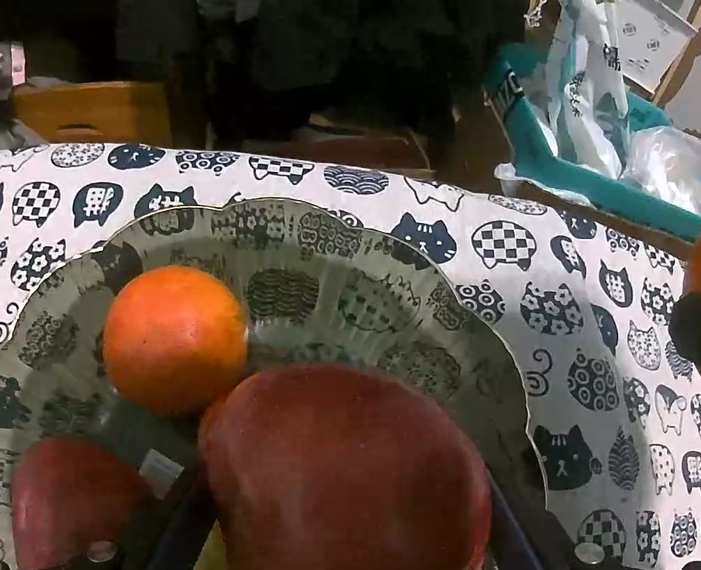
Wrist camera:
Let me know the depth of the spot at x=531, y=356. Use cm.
21 cm
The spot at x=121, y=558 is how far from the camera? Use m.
0.06 m
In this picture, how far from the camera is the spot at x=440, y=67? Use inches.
19 in
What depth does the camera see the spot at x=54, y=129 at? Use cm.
60 cm
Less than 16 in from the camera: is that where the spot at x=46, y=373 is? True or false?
true
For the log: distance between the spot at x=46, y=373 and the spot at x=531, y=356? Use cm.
26 cm
